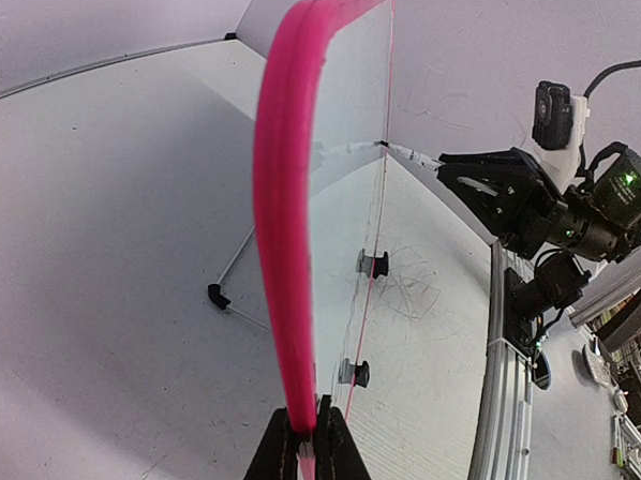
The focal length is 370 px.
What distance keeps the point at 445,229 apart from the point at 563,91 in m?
0.429

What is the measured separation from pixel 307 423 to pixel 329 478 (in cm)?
1.4

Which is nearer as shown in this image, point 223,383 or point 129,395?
point 129,395

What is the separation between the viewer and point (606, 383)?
2.149 ft

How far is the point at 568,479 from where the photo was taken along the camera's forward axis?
1.361 ft

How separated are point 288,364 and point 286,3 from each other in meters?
0.784

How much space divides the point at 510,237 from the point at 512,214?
0.020 metres

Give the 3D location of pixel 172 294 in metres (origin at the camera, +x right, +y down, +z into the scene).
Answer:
(-0.130, 0.048, 0.300)

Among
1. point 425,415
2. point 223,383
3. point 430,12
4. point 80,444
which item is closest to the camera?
point 80,444

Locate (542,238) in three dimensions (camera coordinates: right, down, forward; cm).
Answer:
(19.3, -0.1, 27.7)

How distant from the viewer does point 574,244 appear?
0.970 feet

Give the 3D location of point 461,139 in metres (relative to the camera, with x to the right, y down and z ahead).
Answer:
(0.279, -0.197, 0.667)

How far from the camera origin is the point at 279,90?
0.140ft

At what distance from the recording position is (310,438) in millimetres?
76

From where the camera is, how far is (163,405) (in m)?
0.239

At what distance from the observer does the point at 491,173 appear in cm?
28.5

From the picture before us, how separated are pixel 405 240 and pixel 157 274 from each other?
1.220 feet

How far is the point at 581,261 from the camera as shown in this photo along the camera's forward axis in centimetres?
48.9

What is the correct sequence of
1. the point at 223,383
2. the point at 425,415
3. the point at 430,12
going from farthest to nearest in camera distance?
the point at 430,12 → the point at 425,415 → the point at 223,383

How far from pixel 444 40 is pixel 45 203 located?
666 millimetres

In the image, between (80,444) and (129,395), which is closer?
(80,444)

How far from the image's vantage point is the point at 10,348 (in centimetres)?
19.2

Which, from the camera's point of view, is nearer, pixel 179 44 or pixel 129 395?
pixel 129 395
